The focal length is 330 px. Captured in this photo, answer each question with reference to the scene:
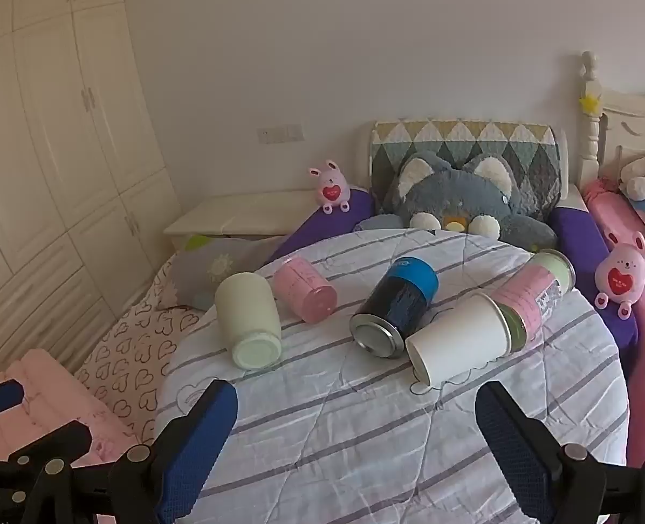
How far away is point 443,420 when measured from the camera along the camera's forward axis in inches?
10.40

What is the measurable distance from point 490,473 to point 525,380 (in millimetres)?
110

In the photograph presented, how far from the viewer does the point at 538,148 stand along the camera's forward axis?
0.886 metres

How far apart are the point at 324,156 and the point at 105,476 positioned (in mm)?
1526

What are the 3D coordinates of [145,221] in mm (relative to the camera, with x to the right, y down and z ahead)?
(-1138, -279, 1923)

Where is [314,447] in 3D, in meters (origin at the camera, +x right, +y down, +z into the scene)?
(-0.011, 0.169, 0.272)

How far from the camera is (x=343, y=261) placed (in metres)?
0.532

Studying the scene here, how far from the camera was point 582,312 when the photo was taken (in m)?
0.321

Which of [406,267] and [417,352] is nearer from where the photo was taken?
[417,352]

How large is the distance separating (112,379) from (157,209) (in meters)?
1.268

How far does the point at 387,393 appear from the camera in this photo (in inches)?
12.12

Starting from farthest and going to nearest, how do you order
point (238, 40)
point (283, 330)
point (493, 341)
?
1. point (238, 40)
2. point (283, 330)
3. point (493, 341)

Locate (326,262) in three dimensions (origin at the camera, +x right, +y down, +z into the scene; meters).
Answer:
(0.006, 0.000, 0.538)

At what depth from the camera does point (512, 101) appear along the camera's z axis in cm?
97.6

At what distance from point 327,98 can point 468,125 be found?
2.012 ft

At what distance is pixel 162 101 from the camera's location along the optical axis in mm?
1713

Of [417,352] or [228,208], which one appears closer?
[417,352]

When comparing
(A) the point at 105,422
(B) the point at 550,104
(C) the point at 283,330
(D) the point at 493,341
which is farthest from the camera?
(B) the point at 550,104

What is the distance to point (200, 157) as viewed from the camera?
1839 millimetres

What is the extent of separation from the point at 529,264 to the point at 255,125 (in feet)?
4.983

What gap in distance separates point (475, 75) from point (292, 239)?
2.934ft

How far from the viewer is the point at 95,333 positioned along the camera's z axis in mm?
1595

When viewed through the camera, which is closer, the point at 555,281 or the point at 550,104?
the point at 555,281
